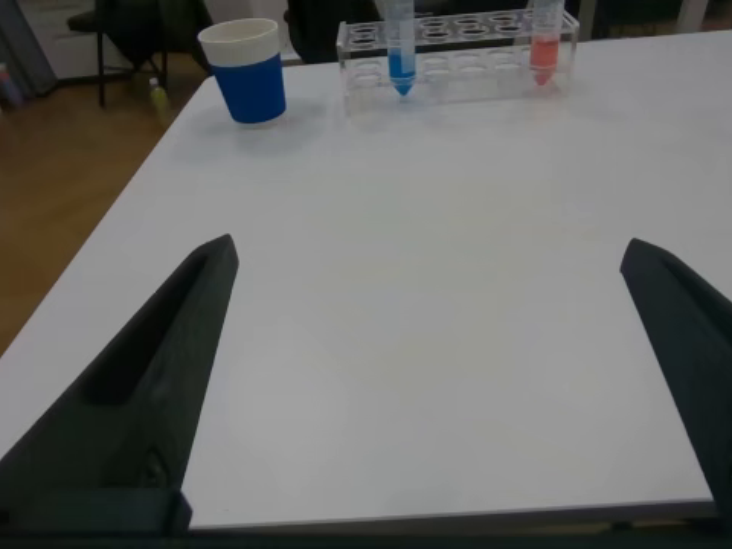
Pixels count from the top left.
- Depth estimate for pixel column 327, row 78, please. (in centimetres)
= 60.0
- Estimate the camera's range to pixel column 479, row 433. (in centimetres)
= 24.1
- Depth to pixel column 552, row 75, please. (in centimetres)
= 50.5
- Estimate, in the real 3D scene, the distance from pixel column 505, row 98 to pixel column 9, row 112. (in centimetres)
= 301.4
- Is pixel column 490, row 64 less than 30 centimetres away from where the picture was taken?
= No.
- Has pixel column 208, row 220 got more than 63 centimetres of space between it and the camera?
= No.
